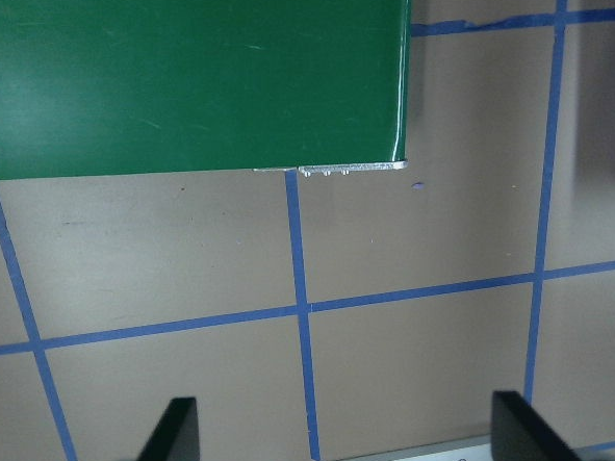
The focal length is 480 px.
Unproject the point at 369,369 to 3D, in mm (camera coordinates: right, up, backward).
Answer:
(64, -143, -496)

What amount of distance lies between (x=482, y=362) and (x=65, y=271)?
420 millimetres

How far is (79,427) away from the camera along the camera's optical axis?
0.475 meters

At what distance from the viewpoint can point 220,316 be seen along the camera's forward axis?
1.487ft

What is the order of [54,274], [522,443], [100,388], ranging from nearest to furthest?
1. [522,443]
2. [54,274]
3. [100,388]

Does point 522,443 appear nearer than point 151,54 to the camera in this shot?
Yes

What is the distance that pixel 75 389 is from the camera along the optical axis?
18.11 inches

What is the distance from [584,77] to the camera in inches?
16.48

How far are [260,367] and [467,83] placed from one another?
1.072 feet

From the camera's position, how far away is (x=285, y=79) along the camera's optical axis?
0.323m

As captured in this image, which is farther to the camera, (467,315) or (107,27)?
(467,315)

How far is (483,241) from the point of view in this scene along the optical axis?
18.17 inches

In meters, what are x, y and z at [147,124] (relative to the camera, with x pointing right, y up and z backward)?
(-0.107, 0.071, -0.322)

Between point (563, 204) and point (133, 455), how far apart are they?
495 millimetres

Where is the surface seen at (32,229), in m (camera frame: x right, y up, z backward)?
(-0.230, 0.001, -0.403)

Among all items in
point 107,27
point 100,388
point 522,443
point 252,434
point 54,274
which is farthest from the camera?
point 252,434

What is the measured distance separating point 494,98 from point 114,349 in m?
0.412

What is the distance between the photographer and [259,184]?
1.361 ft

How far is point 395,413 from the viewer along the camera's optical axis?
0.520 m

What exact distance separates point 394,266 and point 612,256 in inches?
8.97

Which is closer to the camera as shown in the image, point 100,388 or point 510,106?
point 510,106

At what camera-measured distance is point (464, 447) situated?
21.14 inches

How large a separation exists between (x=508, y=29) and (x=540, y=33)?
0.030 metres
